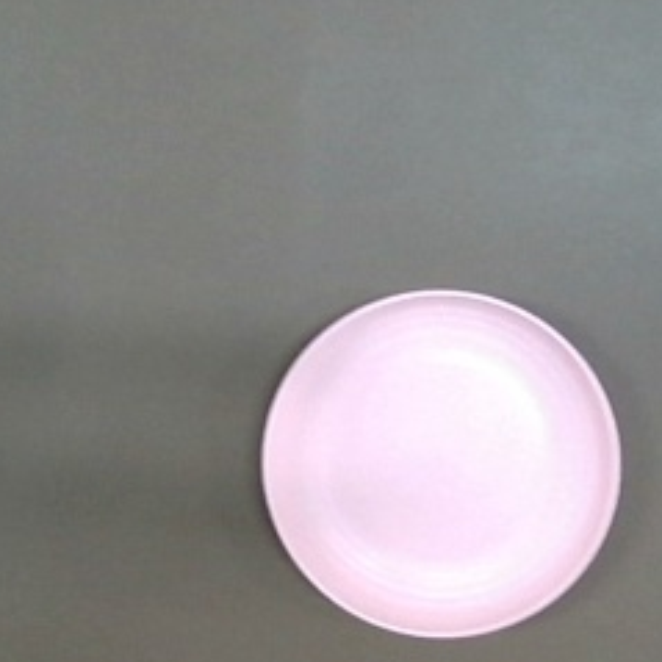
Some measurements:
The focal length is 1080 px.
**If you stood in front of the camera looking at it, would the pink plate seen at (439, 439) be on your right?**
no

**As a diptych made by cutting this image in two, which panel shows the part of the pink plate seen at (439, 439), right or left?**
right

